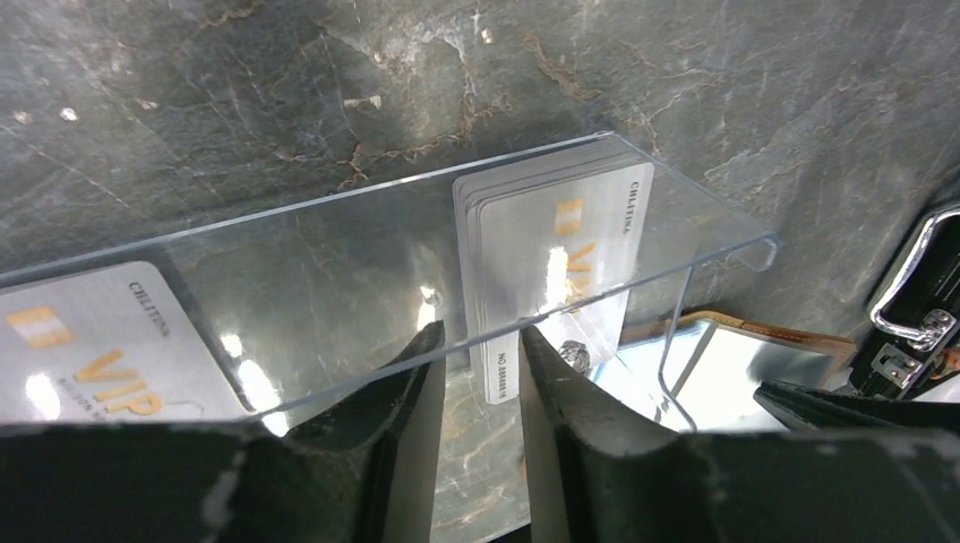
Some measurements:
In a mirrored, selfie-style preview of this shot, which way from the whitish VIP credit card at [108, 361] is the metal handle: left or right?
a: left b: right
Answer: a
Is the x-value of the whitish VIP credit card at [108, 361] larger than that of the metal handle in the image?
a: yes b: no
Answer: b
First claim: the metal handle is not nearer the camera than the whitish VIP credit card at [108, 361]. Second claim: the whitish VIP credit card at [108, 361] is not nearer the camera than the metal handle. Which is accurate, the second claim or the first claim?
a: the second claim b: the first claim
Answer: b
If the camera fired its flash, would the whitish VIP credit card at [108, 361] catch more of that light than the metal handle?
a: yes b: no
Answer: a
